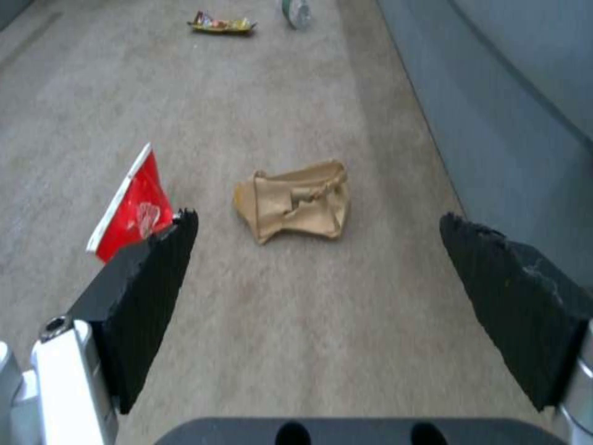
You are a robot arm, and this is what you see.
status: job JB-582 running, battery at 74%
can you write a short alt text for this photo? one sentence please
a gripper reaches over a concrete-looking floor scattered with bits of litter.
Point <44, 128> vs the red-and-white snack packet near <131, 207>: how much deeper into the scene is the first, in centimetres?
Along the depth axis, point <44, 128> lies beyond the red-and-white snack packet near <131, 207> by 25.0 cm.
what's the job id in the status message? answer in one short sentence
the job id is JB-582.
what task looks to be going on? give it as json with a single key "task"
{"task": "picking up litter from the floor"}
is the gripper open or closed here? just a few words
it's wide open
